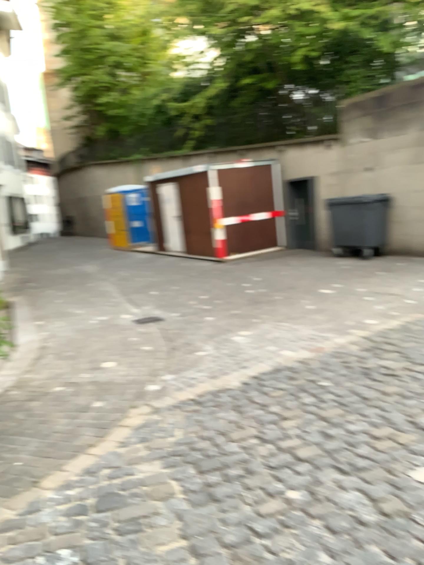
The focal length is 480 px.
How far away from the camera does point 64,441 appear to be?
329 cm

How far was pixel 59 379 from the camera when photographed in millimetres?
4496

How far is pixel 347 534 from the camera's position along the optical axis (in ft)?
7.05

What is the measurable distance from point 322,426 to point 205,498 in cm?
104

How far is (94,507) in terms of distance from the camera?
2.51m

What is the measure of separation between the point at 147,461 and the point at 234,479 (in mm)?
589

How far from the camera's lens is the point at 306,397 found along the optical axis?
3.70 meters

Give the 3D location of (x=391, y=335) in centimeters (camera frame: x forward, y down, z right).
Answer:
(497, 57, 186)

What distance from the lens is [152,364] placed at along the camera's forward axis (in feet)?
15.7

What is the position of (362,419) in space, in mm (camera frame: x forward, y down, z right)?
(3223, 936, 1009)

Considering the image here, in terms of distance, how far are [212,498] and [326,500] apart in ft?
1.94

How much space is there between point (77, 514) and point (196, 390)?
1716 millimetres

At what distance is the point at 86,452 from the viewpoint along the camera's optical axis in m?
3.11

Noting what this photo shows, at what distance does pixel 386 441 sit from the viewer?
9.53ft

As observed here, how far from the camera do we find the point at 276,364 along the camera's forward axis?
4.54 meters

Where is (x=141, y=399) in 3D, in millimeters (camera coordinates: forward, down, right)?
(3945, 982, -591)
